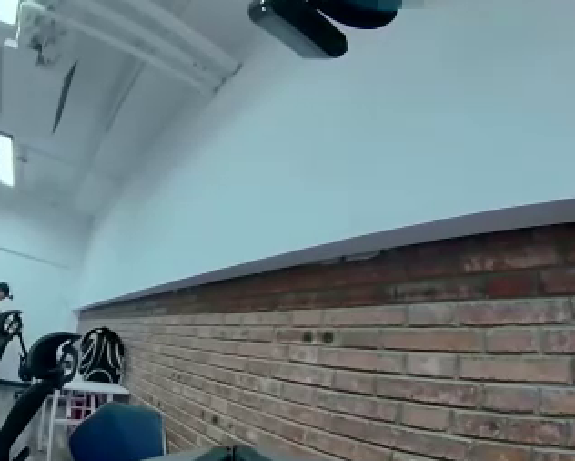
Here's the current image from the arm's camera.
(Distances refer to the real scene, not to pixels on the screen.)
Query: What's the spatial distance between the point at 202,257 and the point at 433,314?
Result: 89.1cm.
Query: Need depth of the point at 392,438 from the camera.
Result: 53.3cm.
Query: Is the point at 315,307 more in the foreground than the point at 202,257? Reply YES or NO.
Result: YES.
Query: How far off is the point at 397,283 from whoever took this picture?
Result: 73.1cm.
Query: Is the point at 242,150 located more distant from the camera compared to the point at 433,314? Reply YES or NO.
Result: YES.
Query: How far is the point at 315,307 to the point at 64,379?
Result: 90.1cm.
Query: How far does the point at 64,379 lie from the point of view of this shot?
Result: 63.8cm.
